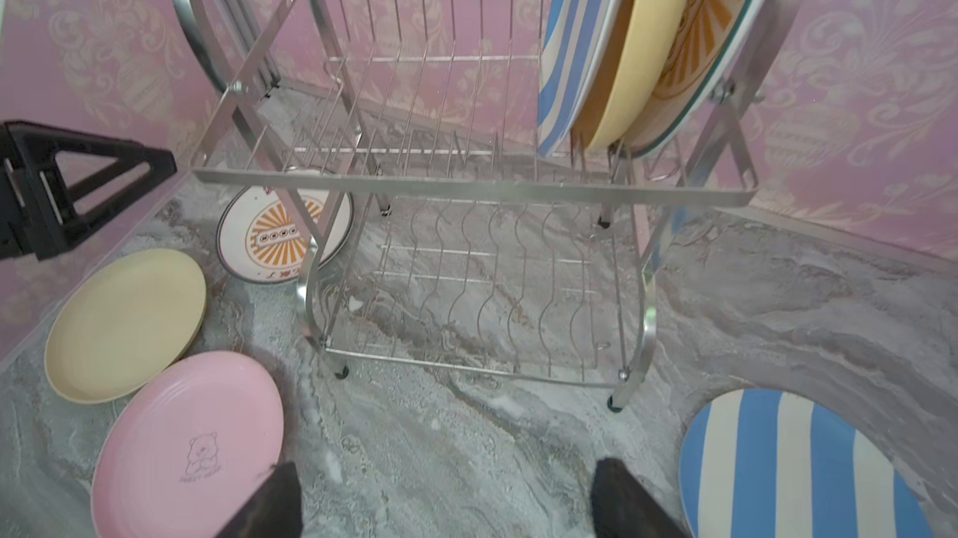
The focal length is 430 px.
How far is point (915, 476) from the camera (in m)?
0.408
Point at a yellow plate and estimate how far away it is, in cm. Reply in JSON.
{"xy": [127, 324], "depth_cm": 56.5}
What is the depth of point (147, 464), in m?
0.467
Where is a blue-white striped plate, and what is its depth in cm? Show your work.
Position in the image: (806, 521)
Edge pixels: (684, 510), (921, 510)
Size in the image = 921 - 684 = 237 px
Physical size ≈ 20.5 cm
Distance from the camera = focal length × physical size / size in the image = 430 × 20.5 / 237 = 37.2 cm
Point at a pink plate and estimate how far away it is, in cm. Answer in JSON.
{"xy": [195, 435], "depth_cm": 48.3}
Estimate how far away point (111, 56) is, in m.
0.628
